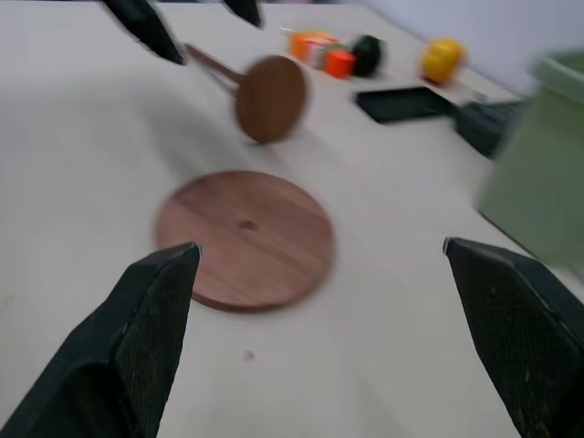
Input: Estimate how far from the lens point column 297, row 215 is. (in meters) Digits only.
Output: 0.311
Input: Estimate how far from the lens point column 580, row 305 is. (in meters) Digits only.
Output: 0.064
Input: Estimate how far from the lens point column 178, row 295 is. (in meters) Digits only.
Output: 0.084
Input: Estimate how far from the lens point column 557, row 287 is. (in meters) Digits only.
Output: 0.067
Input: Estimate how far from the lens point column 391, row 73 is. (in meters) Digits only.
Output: 0.607
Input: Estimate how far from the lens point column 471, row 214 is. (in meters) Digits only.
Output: 0.371
